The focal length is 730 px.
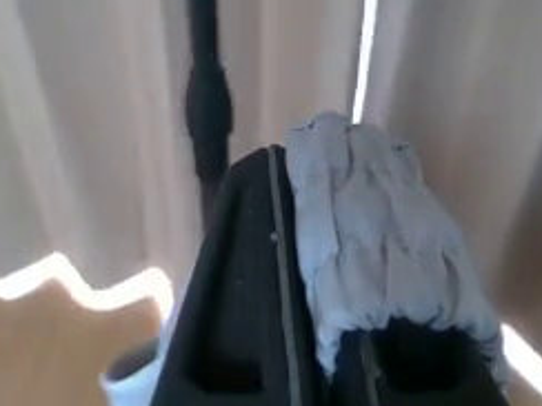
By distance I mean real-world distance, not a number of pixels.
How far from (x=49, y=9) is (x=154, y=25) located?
0.449ft

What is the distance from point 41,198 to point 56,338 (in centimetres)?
24.6

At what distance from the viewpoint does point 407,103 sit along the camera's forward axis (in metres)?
0.843

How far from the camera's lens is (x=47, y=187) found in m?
1.104

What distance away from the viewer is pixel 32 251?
1253 millimetres

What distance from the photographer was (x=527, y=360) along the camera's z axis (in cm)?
122.1

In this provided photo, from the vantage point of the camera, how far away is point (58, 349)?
3.941ft

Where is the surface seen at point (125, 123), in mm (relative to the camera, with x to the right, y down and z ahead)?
(-193, -107, 956)

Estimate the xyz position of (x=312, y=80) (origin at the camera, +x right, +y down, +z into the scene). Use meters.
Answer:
(0.046, -0.141, 0.838)

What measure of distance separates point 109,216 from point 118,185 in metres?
0.083

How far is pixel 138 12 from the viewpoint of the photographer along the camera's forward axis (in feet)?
2.555

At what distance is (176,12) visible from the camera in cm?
77.2

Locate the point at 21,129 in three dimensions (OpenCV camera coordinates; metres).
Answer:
(-0.356, -0.105, 1.019)

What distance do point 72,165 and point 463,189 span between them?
1.781 feet

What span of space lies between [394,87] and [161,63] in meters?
0.265

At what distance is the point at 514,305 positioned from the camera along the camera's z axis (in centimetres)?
113.5

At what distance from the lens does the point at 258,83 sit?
2.849 feet

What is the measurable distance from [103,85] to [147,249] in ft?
1.169
